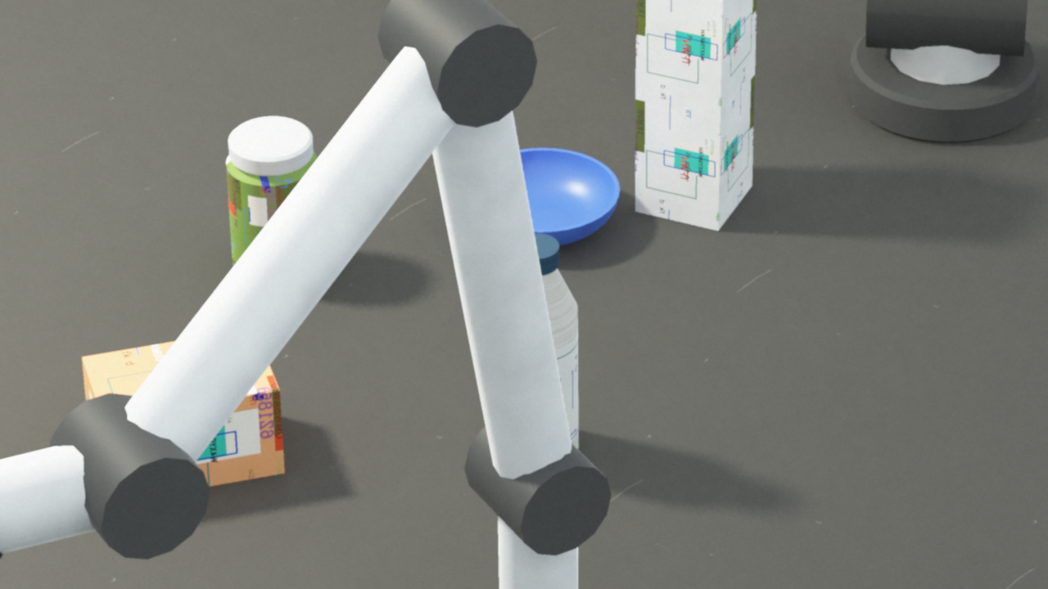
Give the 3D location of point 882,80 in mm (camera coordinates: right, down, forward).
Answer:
(262, -156, 2885)

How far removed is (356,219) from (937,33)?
936 millimetres

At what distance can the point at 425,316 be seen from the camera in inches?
106.33

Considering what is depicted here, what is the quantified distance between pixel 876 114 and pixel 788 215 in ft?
0.446

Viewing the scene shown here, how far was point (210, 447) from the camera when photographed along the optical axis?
2525 millimetres

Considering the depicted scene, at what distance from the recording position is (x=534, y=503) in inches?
86.67

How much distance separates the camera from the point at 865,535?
2492 millimetres

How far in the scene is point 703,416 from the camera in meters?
2.600

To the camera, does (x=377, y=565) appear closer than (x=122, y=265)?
Yes

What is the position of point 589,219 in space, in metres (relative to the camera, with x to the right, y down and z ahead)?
(0.046, -0.053, 2.788)

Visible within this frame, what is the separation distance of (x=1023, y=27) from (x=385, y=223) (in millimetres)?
478

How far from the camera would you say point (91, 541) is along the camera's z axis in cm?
249.6

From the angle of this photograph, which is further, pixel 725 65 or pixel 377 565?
pixel 725 65

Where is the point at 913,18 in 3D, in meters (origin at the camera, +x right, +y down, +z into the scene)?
(0.280, -0.199, 2.838)

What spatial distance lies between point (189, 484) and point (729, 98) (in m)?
0.875

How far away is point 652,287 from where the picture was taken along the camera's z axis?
2.727m

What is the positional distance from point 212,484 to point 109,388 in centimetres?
9.2

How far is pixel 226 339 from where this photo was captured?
197.5cm

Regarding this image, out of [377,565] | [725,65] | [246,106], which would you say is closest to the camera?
[377,565]

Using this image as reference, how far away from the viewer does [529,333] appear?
7.051 feet

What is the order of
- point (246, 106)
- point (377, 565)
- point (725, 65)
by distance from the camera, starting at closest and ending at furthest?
point (377, 565) < point (725, 65) < point (246, 106)

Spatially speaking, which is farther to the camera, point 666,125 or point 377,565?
point 666,125

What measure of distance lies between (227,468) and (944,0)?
0.656m
